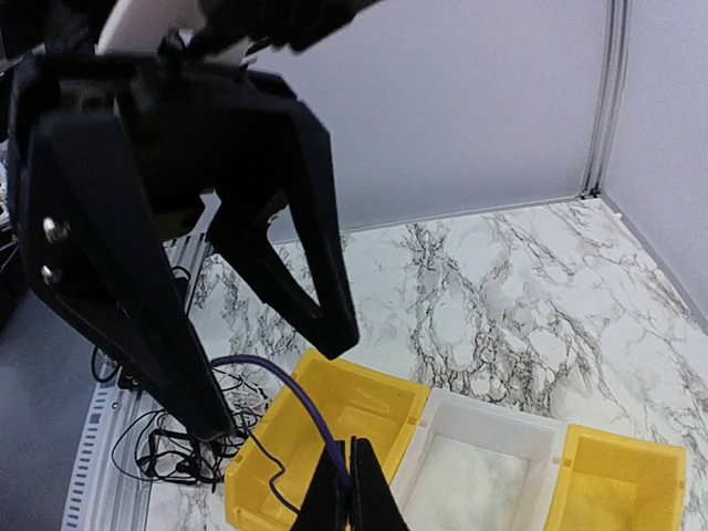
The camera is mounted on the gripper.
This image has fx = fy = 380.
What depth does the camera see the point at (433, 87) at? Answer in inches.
roughly 20.4 in
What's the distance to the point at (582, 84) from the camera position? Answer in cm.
roughly 50.5 cm
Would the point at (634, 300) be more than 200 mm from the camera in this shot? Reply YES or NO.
YES
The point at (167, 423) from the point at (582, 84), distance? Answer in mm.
roughly 785 mm
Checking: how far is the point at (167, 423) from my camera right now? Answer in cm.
roughly 38.9 cm
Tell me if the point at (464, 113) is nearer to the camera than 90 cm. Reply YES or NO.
YES
